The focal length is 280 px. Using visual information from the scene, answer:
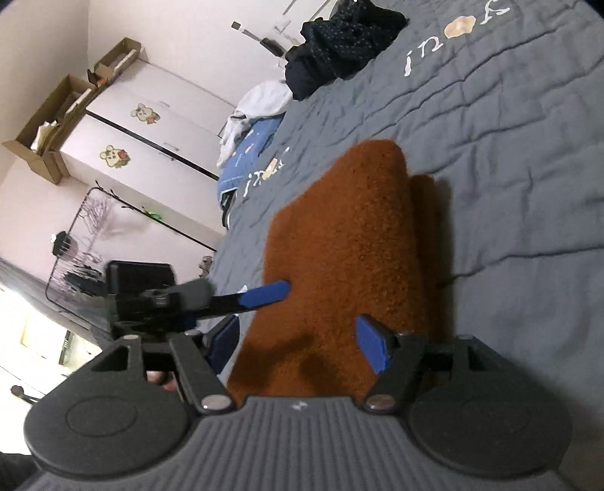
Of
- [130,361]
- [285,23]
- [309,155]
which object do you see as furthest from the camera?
[285,23]

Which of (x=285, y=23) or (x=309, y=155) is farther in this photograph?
(x=285, y=23)

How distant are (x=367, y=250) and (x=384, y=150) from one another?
0.228 feet

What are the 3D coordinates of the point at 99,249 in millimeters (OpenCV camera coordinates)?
(-1660, -48, 1922)

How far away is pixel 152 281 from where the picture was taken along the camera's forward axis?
0.868ft

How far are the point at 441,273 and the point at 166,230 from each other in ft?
7.91

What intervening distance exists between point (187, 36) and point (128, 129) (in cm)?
88.0

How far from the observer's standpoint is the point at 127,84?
1757mm

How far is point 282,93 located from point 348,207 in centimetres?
107.0

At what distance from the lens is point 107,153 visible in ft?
5.46

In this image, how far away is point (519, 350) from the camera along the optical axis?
3.89 inches

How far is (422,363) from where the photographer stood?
0.08 meters

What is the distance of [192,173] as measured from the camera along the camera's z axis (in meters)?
2.00

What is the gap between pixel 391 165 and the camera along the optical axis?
0.17m

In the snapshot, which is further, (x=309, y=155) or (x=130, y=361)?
(x=309, y=155)

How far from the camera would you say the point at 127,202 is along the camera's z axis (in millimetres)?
1983

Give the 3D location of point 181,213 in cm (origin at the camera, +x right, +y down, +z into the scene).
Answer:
(-87.4, -30.2, 194.2)

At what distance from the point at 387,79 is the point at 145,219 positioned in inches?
90.54

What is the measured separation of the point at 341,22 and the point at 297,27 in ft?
4.58

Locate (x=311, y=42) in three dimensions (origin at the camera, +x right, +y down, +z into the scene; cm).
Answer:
(2.6, -45.3, 47.8)

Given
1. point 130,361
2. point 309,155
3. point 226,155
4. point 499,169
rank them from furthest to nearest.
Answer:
1. point 226,155
2. point 309,155
3. point 499,169
4. point 130,361

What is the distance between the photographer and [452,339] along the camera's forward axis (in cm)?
13.5

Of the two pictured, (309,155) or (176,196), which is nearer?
(309,155)
